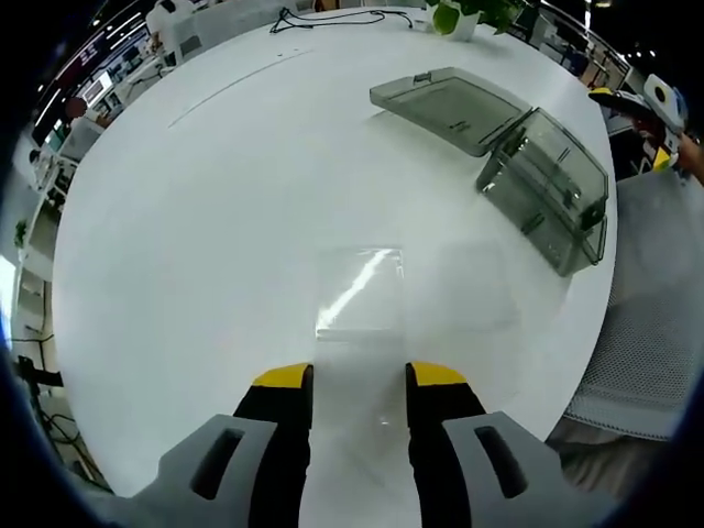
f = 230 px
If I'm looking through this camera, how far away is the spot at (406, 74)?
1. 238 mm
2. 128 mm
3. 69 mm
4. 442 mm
1

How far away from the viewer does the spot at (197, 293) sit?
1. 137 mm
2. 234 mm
1

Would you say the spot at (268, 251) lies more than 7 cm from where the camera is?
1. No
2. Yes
2

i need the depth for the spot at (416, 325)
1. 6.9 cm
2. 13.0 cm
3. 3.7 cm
2

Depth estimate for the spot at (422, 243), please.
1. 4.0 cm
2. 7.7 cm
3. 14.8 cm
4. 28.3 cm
3

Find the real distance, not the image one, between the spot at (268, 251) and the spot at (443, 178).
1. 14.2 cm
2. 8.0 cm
1

